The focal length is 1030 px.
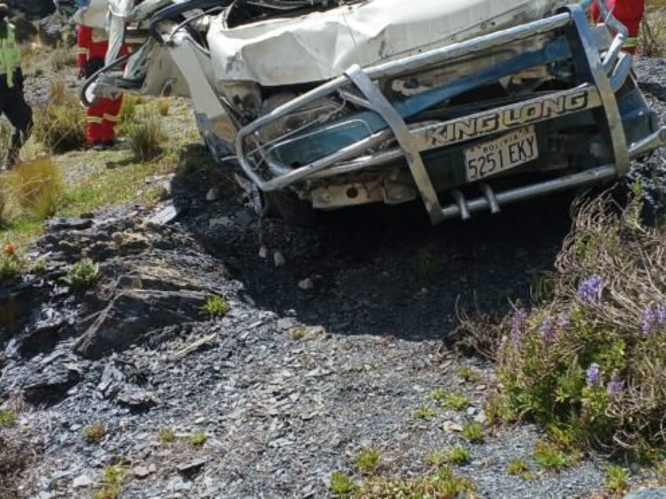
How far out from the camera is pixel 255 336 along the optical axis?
499cm

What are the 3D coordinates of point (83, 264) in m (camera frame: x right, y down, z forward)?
(-1.32, 0.08, 5.42)

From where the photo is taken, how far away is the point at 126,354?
4940 millimetres

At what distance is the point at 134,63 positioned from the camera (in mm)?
6993

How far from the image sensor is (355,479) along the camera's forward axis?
377 cm

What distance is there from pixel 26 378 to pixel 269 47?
202 centimetres

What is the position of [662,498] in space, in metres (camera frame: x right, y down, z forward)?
(0.99, 0.75, 3.08)

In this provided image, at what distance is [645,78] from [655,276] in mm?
4499

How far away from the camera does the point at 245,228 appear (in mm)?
6345

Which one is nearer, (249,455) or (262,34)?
(249,455)

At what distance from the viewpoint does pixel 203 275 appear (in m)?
5.57

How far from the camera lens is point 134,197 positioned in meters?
7.69

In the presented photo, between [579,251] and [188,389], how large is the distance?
6.03 ft

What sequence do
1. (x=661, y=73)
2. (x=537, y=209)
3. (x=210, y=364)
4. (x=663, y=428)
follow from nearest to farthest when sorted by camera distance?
1. (x=663, y=428)
2. (x=210, y=364)
3. (x=537, y=209)
4. (x=661, y=73)

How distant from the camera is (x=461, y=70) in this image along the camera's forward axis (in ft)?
16.4

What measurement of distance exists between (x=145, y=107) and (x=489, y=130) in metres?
7.65

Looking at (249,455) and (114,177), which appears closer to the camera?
(249,455)

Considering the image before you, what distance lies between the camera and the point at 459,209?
16.4 ft

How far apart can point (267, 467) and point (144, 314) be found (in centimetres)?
143

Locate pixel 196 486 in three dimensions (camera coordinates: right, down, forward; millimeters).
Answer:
(-520, 903, 3909)

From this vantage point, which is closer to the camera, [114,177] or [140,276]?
[140,276]

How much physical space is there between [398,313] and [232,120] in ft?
4.72

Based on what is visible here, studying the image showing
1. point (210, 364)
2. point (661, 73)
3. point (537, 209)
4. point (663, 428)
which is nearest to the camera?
point (663, 428)
